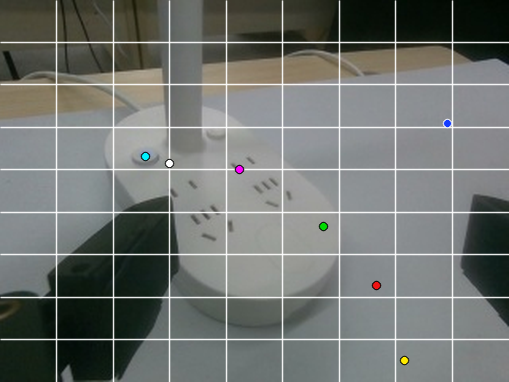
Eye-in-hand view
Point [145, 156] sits 22.3 cm from the camera.
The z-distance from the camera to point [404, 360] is 17.7 cm.
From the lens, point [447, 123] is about 36.1 cm away.
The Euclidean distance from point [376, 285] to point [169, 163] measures 15.1 cm.
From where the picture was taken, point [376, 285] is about 20.8 cm away.
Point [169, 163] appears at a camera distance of 22.4 cm.
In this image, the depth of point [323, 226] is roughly 19.9 cm.
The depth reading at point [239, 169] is 22.6 cm.
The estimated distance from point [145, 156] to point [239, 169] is 5.9 cm.
